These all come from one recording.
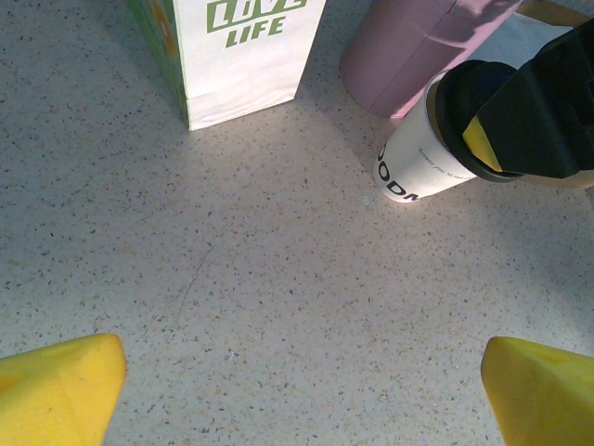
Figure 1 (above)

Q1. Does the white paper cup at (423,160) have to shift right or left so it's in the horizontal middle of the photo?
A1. left

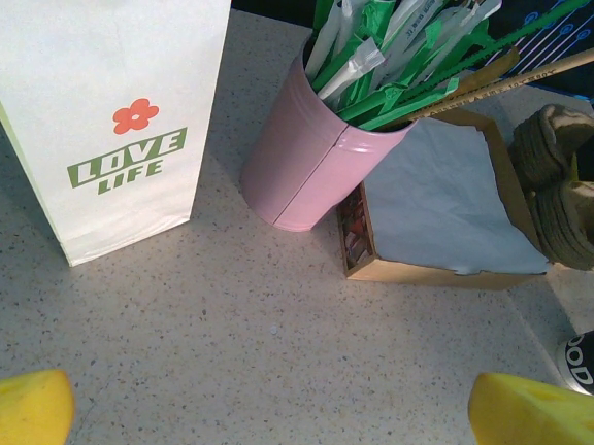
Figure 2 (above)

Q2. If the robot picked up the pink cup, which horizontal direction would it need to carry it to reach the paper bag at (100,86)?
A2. left

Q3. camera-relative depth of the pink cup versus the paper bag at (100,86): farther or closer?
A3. farther

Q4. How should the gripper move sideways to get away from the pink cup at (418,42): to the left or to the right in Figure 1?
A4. left

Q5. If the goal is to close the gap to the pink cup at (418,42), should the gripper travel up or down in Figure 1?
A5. up

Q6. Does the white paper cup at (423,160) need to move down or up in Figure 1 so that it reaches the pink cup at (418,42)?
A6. up

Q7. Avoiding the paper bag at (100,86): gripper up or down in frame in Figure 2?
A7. down

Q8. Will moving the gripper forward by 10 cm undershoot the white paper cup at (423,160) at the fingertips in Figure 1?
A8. yes

